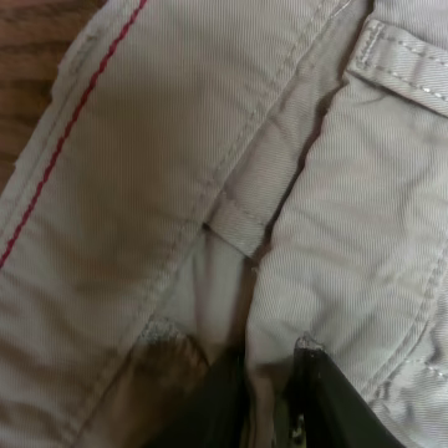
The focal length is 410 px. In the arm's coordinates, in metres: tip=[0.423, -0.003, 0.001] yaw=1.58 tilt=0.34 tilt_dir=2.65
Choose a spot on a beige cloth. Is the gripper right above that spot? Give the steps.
Beige cloth: at (377, 168)
Where the gripper would land: (273, 368)
Offset right in the image ≈ 0.024 m
Offset up in the image ≈ 0.047 m
Image right, in the arm's axes = (cos(yaw), sin(yaw)) = (cos(1.58), sin(1.58)) = (-0.009, 1.000)
Image up, in the arm's axes = (-sin(yaw), cos(yaw)) = (-1.000, -0.009)
Move = offset right * image right + offset up * image up = 0.024 * (-0.009, 1.000) + 0.047 * (-1.000, -0.009) = (-0.047, 0.024) m
Goal = tip + move = (0.423, -0.003) + (-0.047, 0.024) = (0.376, 0.021) m
Distance to move = sqrt((-0.047)^2 + 0.024^2) = 0.053 m
Lined up (within 0.02 m)? 0.053 >= 0.02, so no
